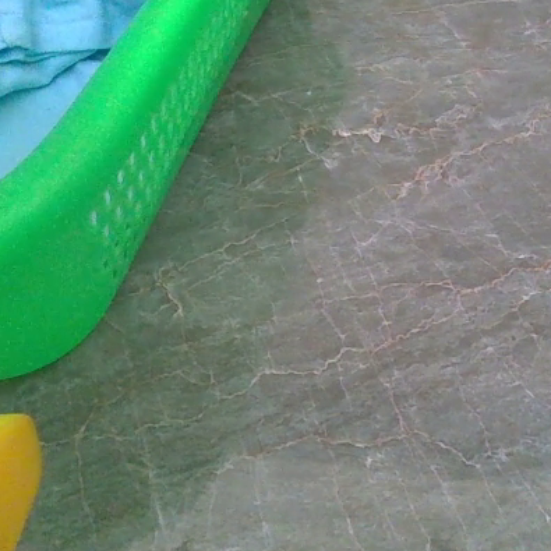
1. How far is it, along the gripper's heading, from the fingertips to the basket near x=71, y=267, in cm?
5.5 centimetres
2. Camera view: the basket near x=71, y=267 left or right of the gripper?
Left
